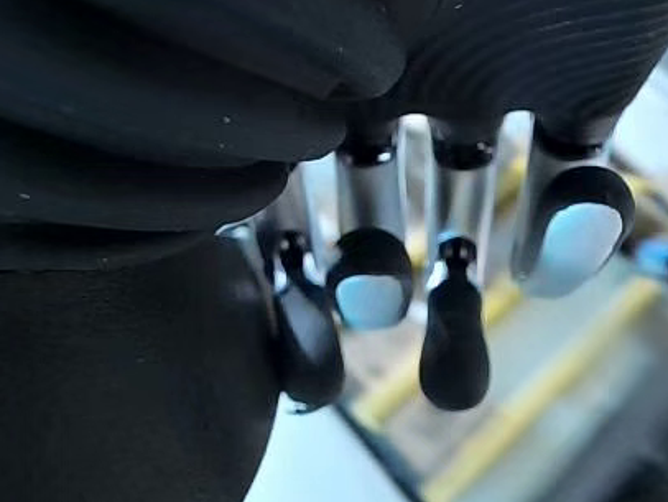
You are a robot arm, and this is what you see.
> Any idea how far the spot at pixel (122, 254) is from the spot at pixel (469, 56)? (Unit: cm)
~6.1 cm.
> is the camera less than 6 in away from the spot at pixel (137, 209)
Yes.
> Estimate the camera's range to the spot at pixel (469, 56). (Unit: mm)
~81 mm.
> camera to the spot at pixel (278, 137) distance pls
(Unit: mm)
~69 mm.
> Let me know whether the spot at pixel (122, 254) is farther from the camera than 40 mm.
Yes.
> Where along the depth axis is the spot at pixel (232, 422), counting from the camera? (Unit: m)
~0.092 m.
